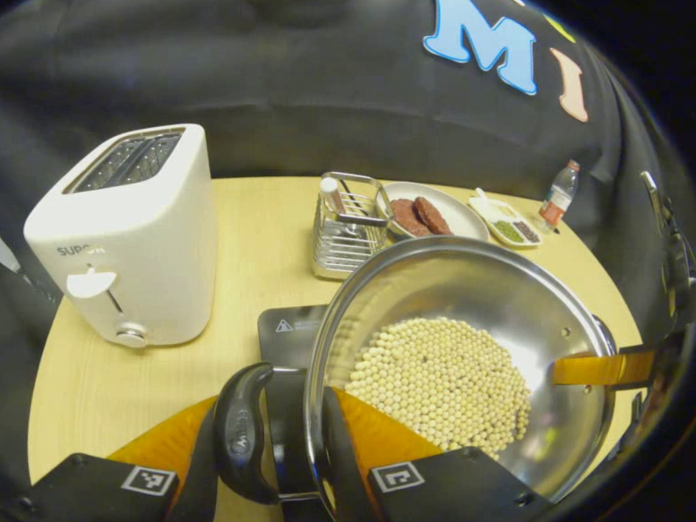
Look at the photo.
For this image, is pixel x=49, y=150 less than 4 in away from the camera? No.
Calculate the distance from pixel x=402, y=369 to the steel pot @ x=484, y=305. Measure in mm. 114 mm.
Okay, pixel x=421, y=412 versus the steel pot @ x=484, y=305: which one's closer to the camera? Pixel x=421, y=412.
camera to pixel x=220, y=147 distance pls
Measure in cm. 42.2 cm.
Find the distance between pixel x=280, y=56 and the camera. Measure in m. 0.333 m.
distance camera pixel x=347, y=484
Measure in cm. 6.5 cm.
